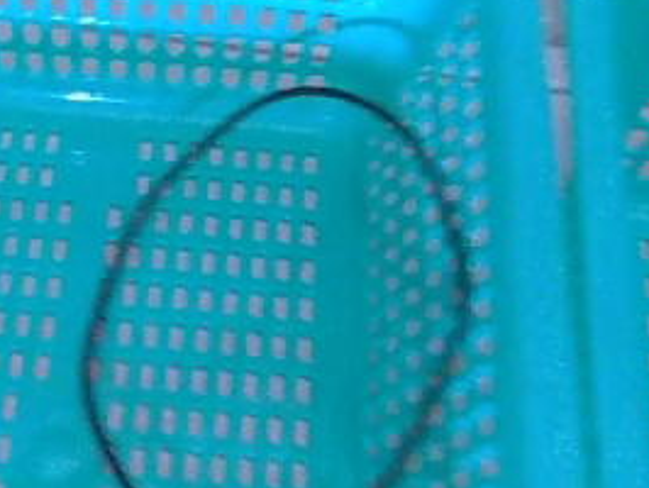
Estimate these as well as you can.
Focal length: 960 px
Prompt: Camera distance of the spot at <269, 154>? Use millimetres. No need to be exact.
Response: 371 mm.

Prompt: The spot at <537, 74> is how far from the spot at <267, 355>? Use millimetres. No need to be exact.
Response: 128 mm.

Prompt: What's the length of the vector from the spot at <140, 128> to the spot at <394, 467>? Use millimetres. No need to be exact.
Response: 163 mm.

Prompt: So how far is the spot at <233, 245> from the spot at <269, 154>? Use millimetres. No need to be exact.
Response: 42 mm.

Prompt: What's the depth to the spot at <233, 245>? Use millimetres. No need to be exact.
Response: 350 mm.

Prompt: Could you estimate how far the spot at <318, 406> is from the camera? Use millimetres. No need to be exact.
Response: 327 mm.

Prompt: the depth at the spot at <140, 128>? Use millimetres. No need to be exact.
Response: 366 mm.

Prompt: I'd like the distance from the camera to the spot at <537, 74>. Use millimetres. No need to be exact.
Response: 275 mm.

